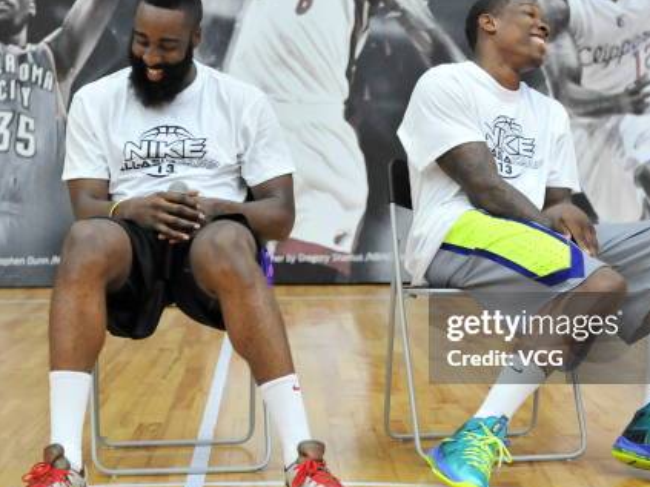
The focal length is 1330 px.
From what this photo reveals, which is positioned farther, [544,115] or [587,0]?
[587,0]

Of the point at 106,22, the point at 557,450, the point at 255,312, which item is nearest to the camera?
the point at 255,312

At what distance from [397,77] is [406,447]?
17.1ft

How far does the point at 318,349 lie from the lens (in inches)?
232

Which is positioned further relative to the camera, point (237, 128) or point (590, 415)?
point (590, 415)

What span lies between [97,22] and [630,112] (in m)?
3.58

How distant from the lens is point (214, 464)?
142 inches

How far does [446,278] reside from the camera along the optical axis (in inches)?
139

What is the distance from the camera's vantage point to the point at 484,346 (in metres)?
5.93

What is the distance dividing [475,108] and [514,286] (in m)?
0.57

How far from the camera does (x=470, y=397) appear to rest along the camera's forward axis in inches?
185

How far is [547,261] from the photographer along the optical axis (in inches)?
133

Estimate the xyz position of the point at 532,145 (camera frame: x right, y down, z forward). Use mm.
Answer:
(586, -278, 3756)

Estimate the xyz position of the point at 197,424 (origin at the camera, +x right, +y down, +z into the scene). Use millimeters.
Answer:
(-399, 567, 4182)

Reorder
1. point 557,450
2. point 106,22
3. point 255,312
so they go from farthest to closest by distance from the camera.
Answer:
point 106,22 > point 557,450 > point 255,312

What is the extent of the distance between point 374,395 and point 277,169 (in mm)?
1411

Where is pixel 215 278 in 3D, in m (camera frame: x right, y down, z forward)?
(-0.26, 0.08, 3.13)

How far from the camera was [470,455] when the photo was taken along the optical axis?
3146 mm

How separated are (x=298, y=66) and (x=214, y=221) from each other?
18.2 ft

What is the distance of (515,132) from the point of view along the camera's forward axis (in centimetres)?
374

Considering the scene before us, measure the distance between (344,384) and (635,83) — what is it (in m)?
4.73

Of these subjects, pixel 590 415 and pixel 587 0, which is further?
pixel 587 0

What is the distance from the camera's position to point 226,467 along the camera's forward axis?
349 cm
